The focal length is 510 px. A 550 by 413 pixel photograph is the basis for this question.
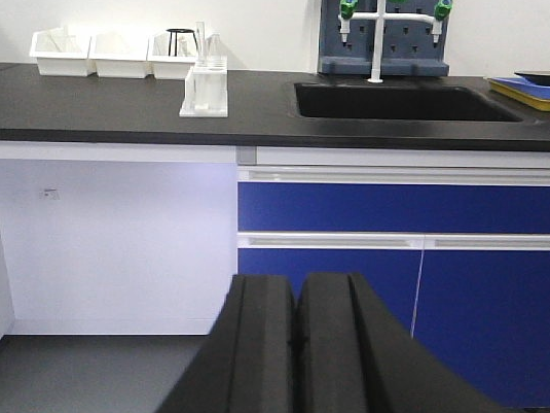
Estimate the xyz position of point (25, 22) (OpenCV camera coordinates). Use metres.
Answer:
(-0.775, -0.574, 1.599)

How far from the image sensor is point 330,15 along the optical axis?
1.549 meters

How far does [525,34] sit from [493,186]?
875mm

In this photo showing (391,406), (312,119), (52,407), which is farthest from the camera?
(52,407)

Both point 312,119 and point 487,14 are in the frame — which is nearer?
point 312,119

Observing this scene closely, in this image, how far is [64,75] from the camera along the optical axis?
1451 millimetres

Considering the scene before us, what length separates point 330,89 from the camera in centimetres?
144.9

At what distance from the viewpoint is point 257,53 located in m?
1.627

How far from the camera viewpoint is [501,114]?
1219 mm

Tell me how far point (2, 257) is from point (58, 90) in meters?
0.494

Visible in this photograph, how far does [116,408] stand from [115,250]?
398 mm

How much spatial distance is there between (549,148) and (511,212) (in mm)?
149

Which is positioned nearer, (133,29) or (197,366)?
(197,366)

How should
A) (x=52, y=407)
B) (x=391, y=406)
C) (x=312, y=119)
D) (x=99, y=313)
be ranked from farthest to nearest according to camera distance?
(x=99, y=313) → (x=52, y=407) → (x=312, y=119) → (x=391, y=406)

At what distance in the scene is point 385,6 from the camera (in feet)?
4.649

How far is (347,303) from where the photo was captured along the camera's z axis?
0.102 m

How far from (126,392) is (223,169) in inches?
24.24

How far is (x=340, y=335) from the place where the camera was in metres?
0.093

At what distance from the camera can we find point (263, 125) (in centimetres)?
101.9

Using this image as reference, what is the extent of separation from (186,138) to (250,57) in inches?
30.30

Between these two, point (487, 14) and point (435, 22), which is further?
point (487, 14)

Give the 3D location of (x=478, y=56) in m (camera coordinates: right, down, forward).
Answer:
(0.672, -0.496, 1.648)

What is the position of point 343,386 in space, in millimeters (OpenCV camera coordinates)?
(11, 28, 82)
